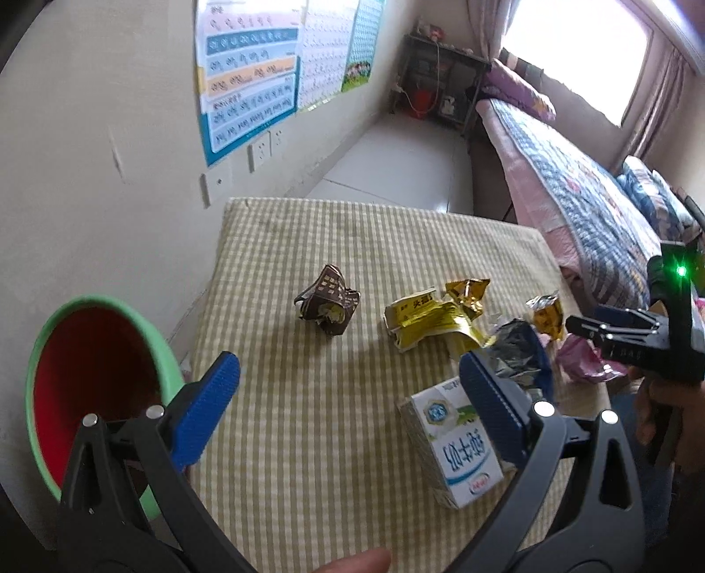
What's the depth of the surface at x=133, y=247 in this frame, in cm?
Approximately 37.2 centimeters
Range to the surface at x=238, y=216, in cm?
Approximately 33.3 centimeters
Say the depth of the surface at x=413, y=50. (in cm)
Approximately 164.2 centimeters
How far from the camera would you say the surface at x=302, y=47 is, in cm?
Approximately 55.7 centimeters
